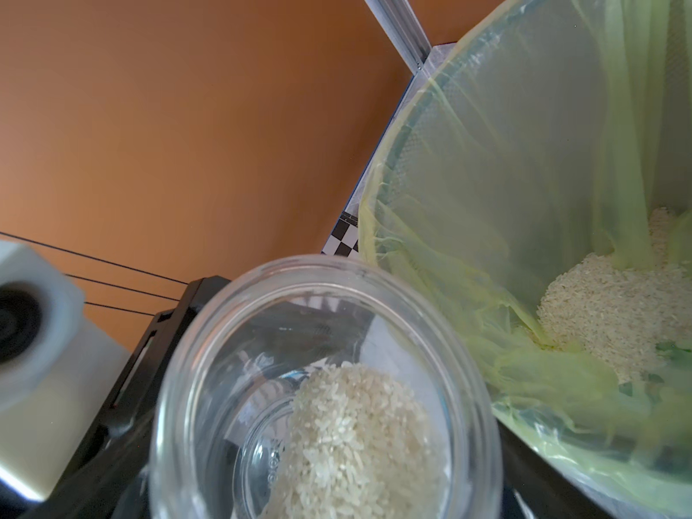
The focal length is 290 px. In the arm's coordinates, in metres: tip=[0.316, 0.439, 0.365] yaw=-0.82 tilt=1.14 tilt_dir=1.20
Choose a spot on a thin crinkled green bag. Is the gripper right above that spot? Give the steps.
Thin crinkled green bag: pixel (574, 121)
Going straight down, the gripper lands at: (320, 419)
Error right in the picture ≈ 0.108 m
Error up in the picture ≈ 0.183 m
Picture right, in the arm's axes = (cos(yaw), sin(yaw)) = (cos(-0.82), sin(-0.82)) = (0.682, -0.731)
Picture up, in the arm's axes = (-sin(yaw), cos(yaw)) = (0.731, 0.682)
Move = error right * picture right + error up * picture up = 0.108 * (0.682, -0.731) + 0.183 * (0.731, 0.682) = (0.207, 0.046) m
Goal = tip + move = (0.316, 0.439) + (0.207, 0.046) = (0.523, 0.485) m
Distance to move = sqrt(0.207^2 + 0.046^2) = 0.212 m
Lined up (within 0.02 m)? 0.212 >= 0.02, so no
